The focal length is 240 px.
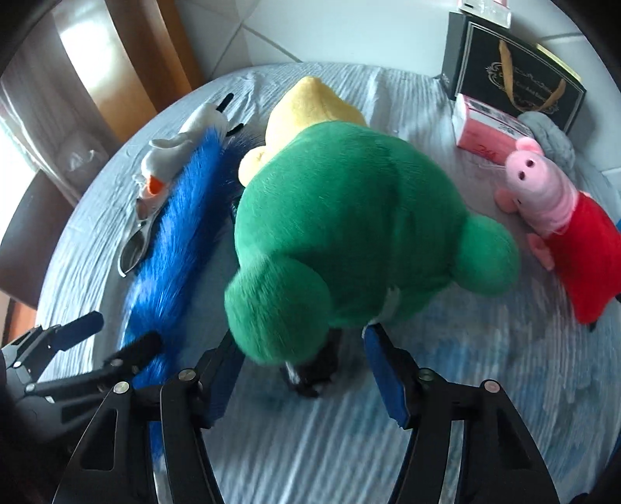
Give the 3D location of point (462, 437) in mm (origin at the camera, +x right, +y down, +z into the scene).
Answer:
(103, 115, 101)

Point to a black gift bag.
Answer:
(516, 85)

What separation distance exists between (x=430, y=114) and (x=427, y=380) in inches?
12.89

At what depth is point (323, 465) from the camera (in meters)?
0.108

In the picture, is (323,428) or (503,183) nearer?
(323,428)

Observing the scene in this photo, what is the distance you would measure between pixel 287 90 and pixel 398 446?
0.434 m

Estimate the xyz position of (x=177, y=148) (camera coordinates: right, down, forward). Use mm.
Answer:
(-136, -122, 205)

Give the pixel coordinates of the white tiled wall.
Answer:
[329,27]

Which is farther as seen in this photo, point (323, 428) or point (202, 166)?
point (202, 166)

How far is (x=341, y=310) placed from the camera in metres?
0.095

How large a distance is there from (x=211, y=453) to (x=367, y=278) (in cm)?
15.2

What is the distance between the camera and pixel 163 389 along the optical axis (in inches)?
2.45

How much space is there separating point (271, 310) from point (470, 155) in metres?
0.277

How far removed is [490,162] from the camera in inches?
7.94

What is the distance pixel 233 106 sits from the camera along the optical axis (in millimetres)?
291

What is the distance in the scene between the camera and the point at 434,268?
3.65 inches

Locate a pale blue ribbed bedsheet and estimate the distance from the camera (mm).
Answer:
[349,430], 117 mm

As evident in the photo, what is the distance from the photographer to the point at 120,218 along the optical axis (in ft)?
0.709

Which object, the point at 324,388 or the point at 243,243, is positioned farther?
the point at 324,388

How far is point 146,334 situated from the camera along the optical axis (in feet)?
0.426
